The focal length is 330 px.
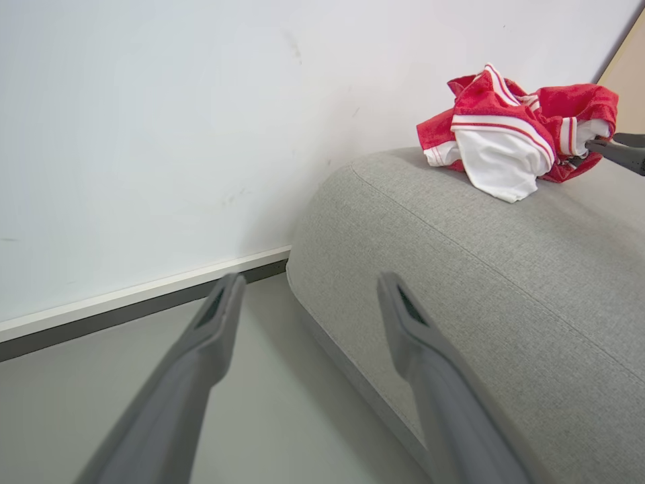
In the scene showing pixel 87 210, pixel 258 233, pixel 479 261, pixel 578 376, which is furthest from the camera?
pixel 258 233

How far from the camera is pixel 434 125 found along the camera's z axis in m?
0.444

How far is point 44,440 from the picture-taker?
0.364 meters

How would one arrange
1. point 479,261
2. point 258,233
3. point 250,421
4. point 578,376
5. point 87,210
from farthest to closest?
1. point 258,233
2. point 250,421
3. point 87,210
4. point 479,261
5. point 578,376

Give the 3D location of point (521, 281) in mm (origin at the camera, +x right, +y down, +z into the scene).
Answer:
(190, 39, 323)

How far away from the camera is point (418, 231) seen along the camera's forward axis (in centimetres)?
38.0

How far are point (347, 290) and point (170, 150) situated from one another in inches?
11.80

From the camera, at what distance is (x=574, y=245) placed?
35.7 centimetres

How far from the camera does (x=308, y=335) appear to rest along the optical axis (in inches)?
24.48

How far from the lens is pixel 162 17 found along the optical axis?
340 millimetres

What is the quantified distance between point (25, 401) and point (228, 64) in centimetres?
51.9

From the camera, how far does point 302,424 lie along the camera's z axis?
48.3 centimetres

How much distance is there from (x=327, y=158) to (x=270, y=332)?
1.135 feet

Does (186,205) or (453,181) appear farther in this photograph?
(186,205)

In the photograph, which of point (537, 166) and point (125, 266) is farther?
point (125, 266)

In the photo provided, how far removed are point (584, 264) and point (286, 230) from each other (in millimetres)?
482

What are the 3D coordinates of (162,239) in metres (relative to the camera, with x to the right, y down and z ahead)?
(-0.250, -0.004, 0.497)

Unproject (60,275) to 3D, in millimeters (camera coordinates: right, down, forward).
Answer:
(-360, 46, 421)

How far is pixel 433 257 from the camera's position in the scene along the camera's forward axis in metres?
0.364

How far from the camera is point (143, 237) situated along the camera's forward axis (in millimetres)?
473

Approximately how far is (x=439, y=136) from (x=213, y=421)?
0.499 meters

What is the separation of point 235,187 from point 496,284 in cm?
39.4
